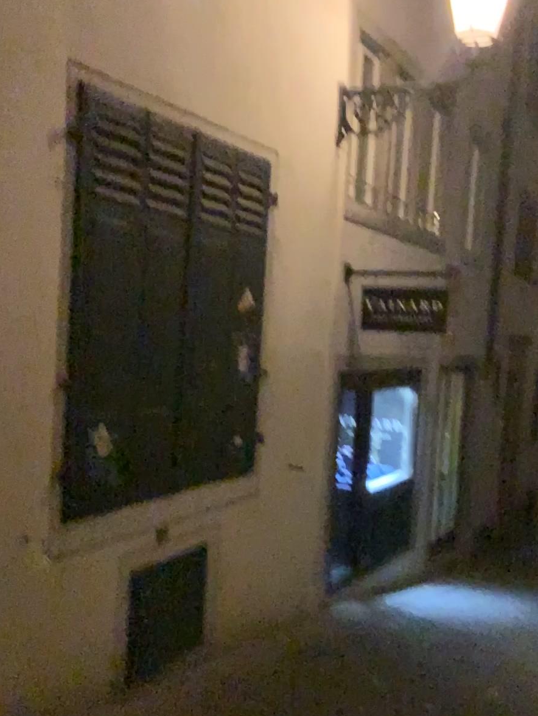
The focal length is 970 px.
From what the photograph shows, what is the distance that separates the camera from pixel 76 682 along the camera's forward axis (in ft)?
15.2

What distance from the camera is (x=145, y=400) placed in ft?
16.2

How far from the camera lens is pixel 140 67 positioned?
15.9 ft

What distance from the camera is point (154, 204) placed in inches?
194

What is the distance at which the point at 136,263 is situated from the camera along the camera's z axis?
4858mm

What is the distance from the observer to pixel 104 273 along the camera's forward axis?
4733 millimetres

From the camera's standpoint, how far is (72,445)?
181 inches

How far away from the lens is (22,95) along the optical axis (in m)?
4.07
